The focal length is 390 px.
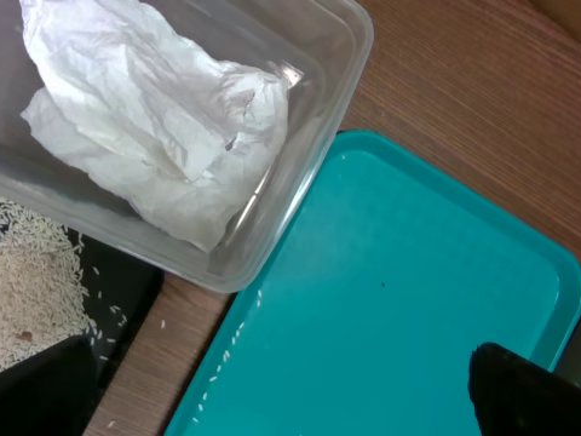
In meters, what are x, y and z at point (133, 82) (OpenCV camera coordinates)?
(-0.100, -0.086, 0.247)

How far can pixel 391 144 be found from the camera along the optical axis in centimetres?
33.7

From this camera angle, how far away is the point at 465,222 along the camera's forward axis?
36.5 cm

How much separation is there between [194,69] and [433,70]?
0.699ft

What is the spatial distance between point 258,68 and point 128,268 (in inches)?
7.41

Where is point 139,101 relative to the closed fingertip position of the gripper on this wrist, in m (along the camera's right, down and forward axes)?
(-0.094, -0.108, 0.153)

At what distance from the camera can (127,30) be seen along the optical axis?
0.258 metres

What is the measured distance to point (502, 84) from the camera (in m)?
0.371

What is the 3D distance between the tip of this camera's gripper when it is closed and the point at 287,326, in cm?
24.6

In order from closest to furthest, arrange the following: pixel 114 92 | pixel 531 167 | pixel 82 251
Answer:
pixel 114 92, pixel 82 251, pixel 531 167

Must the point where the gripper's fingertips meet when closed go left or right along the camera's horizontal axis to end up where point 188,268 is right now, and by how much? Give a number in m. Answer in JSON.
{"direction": "left", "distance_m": 0.059}

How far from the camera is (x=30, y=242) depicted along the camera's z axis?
0.946 ft

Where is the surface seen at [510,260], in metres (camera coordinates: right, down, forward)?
(0.210, 0.041, 0.378)

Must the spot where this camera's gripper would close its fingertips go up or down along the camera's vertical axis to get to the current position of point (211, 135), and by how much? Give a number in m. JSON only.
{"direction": "up", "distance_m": 0.087}

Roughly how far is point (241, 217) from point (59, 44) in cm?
16.8

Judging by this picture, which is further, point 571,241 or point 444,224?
point 571,241

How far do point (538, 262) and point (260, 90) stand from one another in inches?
12.25

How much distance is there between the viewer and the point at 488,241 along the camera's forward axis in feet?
1.218

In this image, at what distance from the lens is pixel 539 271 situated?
385 millimetres

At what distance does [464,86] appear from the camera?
0.363 metres

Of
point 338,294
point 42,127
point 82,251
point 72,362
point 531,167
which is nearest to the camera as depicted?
point 72,362

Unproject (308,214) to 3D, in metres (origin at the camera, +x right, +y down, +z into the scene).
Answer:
(0.015, -0.003, 0.335)

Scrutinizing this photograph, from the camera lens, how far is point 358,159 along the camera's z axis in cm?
34.1

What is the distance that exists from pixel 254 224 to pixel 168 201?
67mm

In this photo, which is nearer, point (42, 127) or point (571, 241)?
point (42, 127)

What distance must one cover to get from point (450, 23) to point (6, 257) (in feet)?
1.368
